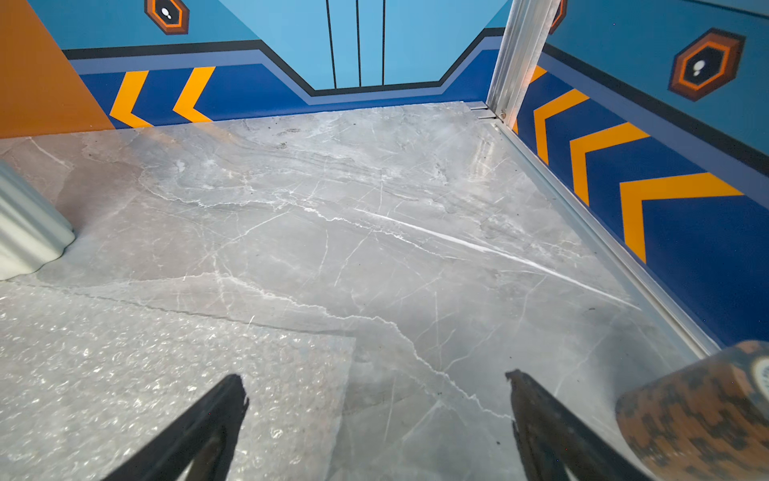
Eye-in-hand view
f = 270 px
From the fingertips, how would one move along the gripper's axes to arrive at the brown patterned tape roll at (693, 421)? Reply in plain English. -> The arm brings its fingertips to the brown patterned tape roll at (693, 421) by translating the gripper 0.135 m to the right, 0.030 m down and 0.008 m forward.
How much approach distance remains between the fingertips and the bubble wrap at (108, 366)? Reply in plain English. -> The approach depth from the fingertips to the bubble wrap at (108, 366) is about 0.052 m.
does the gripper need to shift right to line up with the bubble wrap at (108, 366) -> no
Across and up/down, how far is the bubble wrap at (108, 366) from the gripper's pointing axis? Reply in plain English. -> The alignment correction needed for the bubble wrap at (108, 366) in the gripper's frame is 0.169 m to the left and 0.056 m down.
